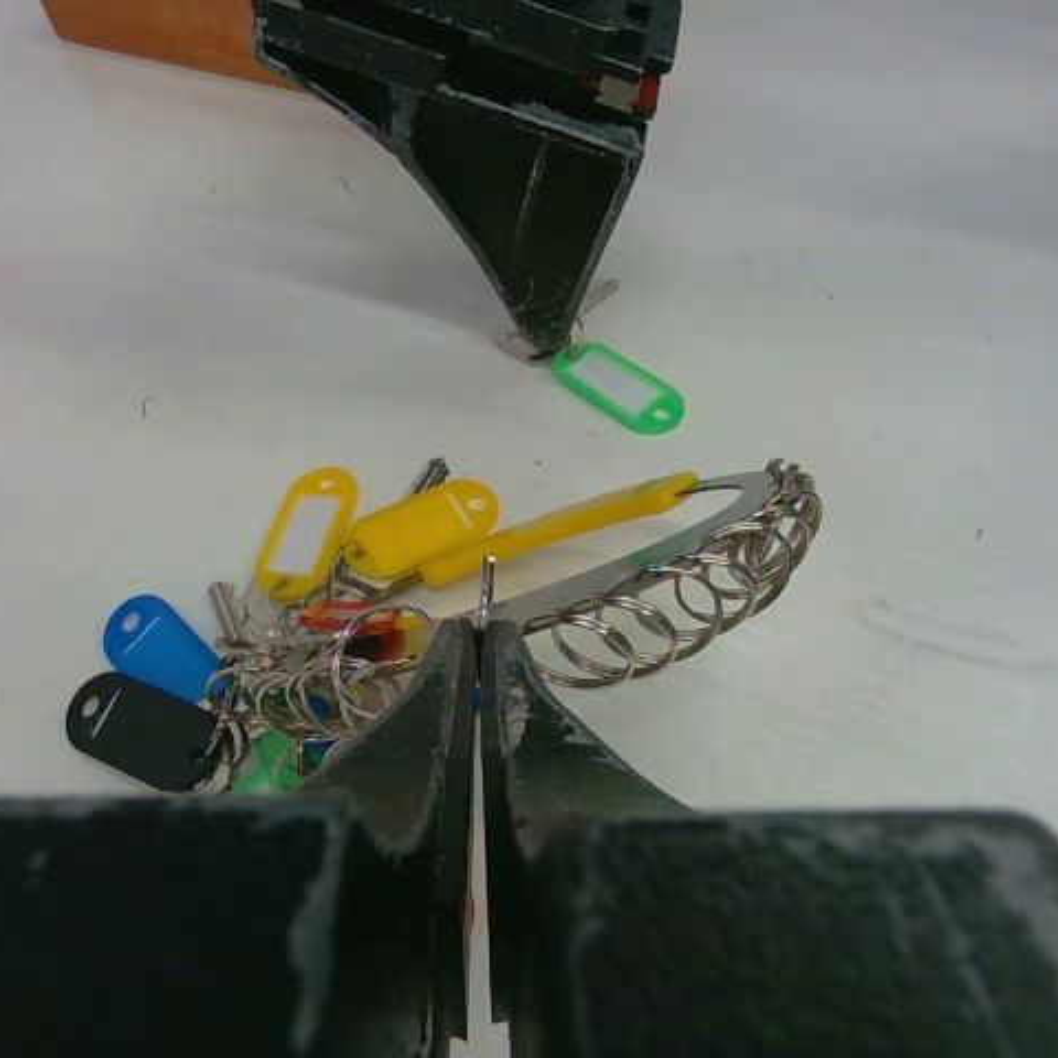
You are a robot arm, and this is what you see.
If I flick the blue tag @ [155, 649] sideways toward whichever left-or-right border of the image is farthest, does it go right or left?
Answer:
right
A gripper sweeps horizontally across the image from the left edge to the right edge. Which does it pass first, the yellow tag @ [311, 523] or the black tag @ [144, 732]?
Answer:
the black tag
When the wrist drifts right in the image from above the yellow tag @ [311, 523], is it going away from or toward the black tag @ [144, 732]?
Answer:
away from
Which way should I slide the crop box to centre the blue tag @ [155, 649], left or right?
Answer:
left
